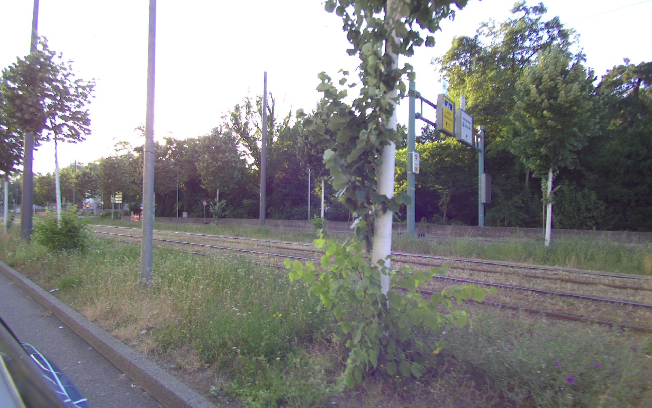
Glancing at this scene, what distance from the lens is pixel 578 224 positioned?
20.1m

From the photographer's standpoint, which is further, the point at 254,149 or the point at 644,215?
the point at 254,149

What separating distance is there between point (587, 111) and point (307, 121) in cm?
1100

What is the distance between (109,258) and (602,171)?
26.2 metres

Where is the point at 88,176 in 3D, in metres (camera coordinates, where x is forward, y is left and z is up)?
(43.63, 29.95, 3.30)

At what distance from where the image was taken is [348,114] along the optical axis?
2.74 meters

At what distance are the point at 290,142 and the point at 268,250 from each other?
25.0 m

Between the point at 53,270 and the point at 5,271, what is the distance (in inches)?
54.9

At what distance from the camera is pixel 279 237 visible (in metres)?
16.9

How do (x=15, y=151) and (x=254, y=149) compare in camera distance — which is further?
(x=254, y=149)

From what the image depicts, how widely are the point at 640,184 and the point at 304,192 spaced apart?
85.6 feet

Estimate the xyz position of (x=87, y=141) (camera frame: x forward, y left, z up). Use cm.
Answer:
(999, 688, 175)

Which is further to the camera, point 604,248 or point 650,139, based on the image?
point 650,139

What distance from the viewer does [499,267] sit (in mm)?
8559

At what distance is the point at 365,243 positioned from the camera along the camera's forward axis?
44.6 ft

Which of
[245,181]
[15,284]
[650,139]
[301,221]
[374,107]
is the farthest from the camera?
[245,181]

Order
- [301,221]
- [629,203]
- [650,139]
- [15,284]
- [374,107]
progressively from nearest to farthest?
[374,107] < [15,284] < [650,139] < [629,203] < [301,221]

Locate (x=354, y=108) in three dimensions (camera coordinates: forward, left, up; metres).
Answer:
(2.73, -0.27, 0.74)

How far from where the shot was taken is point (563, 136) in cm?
1101

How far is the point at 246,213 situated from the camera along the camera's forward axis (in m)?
40.6

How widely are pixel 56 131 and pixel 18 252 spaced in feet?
11.2

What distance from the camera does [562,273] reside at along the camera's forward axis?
754 cm

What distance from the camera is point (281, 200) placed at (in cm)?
3722
